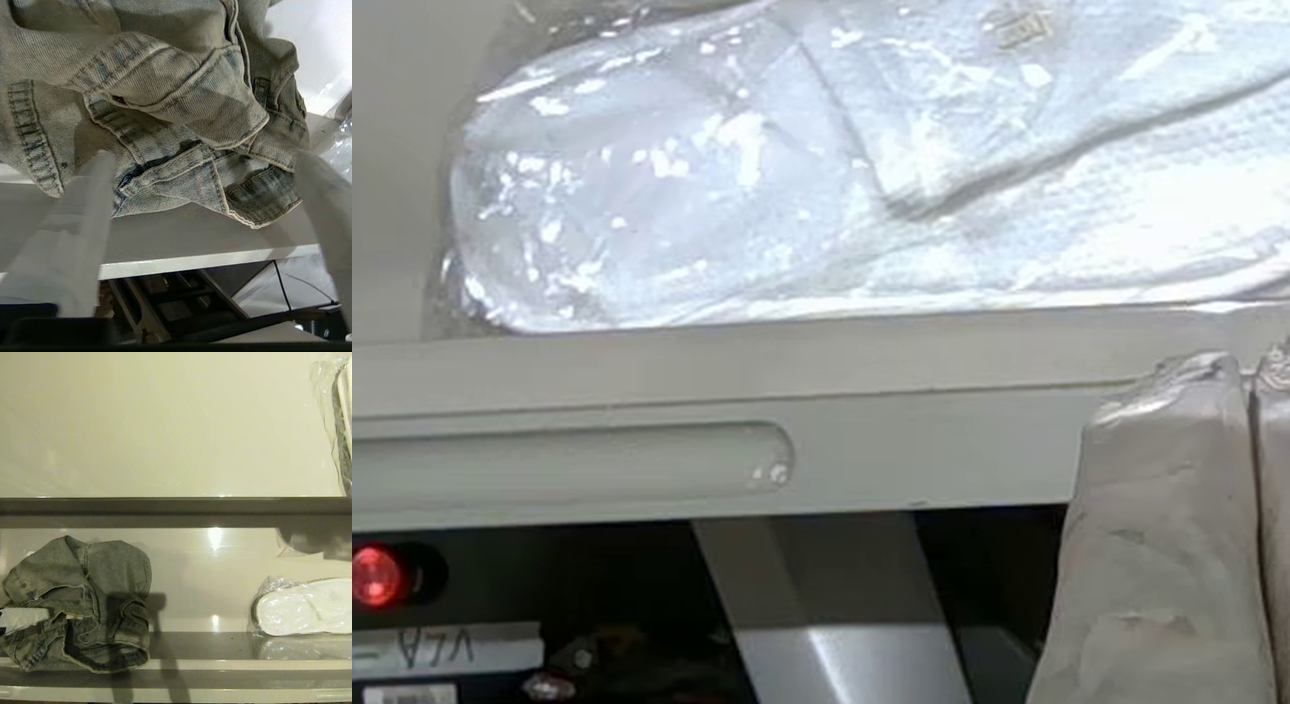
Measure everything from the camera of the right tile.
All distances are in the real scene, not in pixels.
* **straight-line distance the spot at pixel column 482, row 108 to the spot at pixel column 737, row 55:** 7.1 centimeters
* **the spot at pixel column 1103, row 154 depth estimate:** 36.5 centimeters
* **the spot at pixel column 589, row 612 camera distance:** 60.1 centimeters
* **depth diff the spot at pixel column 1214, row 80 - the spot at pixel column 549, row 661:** -25.2 centimeters
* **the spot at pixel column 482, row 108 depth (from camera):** 41.0 centimeters
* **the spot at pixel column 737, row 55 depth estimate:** 39.6 centimeters
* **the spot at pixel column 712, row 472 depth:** 22.2 centimeters
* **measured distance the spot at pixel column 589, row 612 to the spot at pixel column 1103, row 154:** 33.3 centimeters
